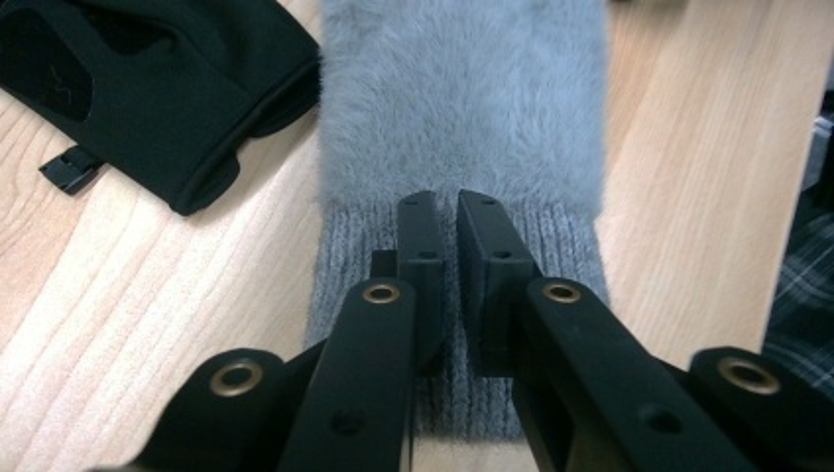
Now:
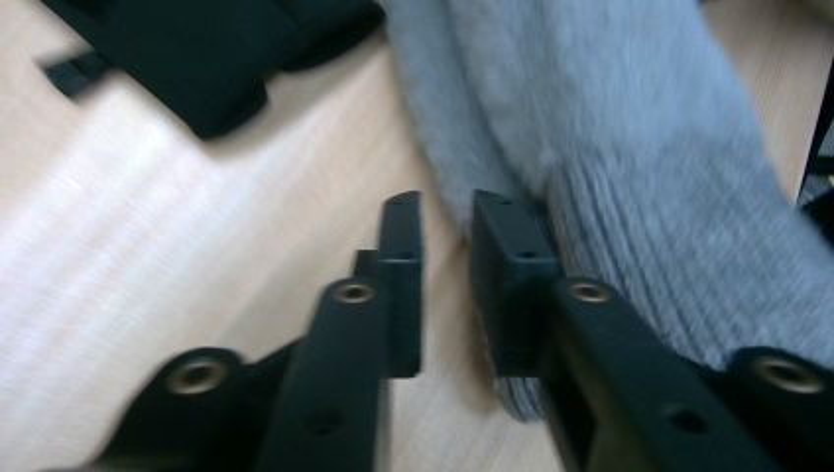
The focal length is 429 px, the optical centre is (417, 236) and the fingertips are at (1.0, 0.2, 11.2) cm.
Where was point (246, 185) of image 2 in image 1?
[224, 250]
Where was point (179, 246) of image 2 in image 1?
[171, 314]
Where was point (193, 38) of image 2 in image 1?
[161, 125]
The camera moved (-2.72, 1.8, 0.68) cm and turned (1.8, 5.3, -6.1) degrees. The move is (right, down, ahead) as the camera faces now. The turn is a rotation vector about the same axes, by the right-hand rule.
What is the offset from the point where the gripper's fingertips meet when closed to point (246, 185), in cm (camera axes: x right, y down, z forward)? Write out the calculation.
Match in image 1: (224, 250)
Lens distortion: small
With the camera's turn undone = (224, 250) rotated by (-1.8, -5.3, 6.1) degrees = (173, 241)
Shift in x = 173 - 246 = -73 px
Pixels from centre = 173 - 417 = -244 px
Depth = (focal length · move right - pixels from centre · move ahead) / shift = (429 · (-2.72) - (-244) · 0.68) / (-73) = (-1166.88 - (-165.92)) / (-73) = -1000.96 / (-73) = 13.7 cm
Right of the camera = (x - centre x) · depth / focal length = (246 - 417) · 13.7 / 429 = -5.5 cm
Down from the camera = (y - centre y) · depth / focal length = (185 - 236) · 13.7 / 429 = -1.6 cm
Offset = (right, down, depth) - fingertips = (-5.5, -1.6, 13.7) - (1.0, 0.2, 11.2) = (-6.5, -1.8, 2.5) cm
Between the fingers? no
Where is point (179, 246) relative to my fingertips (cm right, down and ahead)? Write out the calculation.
Match in image 1: (171, 314)
Lens distortion: small
With the camera's turn undone = (171, 314) rotated by (-1.8, -5.3, 6.1) degrees = (105, 303)
Shift in x = 105 - 179 = -74 px
Pixels from centre = 105 - 417 = -312 px
Depth = (focal length · move right - pixels from centre · move ahead) / shift = (429 · (-2.72) - (-312) · 0.68) / (-74) = (-1166.88 - (-212.16)) / (-74) = -954.72 / (-74) = 12.9 cm
Right of the camera = (x - centre x) · depth / focal length = (179 - 417) · 12.9 / 429 = -7.2 cm
Down from the camera = (y - centre y) · depth / focal length = (246 - 236) · 12.9 / 429 = 0.3 cm
Offset = (right, down, depth) - fingertips = (-7.2, 0.3, 12.9) - (1.0, 0.2, 11.2) = (-8.2, 0.1, 1.7) cm
Between the fingers? no
